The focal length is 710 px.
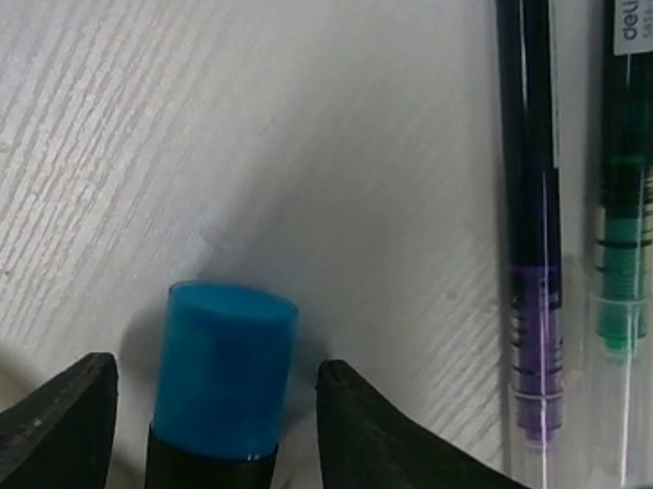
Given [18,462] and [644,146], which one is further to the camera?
[644,146]

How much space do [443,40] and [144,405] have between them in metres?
0.096

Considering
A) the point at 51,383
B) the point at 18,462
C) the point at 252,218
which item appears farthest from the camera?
the point at 252,218

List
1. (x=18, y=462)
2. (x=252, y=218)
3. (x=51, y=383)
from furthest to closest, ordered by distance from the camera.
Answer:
(x=252, y=218) > (x=51, y=383) > (x=18, y=462)

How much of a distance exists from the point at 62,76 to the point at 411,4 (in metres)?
0.067

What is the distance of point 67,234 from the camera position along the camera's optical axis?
0.141 meters

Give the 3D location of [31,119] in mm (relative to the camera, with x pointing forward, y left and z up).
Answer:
(136, 59, 25)

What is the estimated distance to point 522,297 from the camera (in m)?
0.138

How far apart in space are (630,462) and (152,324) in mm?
104

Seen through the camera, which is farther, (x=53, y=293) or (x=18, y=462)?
(x=53, y=293)

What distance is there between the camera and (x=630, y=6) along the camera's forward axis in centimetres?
12.4

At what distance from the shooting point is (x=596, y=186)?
0.448 ft

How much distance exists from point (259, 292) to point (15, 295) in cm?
5.4

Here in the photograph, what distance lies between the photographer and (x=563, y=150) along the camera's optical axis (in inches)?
5.35

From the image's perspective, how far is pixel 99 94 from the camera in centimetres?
13.4

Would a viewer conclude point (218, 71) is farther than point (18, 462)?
Yes

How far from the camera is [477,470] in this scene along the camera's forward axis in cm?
8.8

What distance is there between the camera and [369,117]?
0.135 meters

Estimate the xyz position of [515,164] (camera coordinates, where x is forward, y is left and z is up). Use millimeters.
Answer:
(132, -33, 14)

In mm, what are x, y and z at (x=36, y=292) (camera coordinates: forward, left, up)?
(145, 62, -10)

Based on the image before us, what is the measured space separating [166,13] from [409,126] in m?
0.050

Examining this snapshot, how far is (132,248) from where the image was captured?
0.142 metres
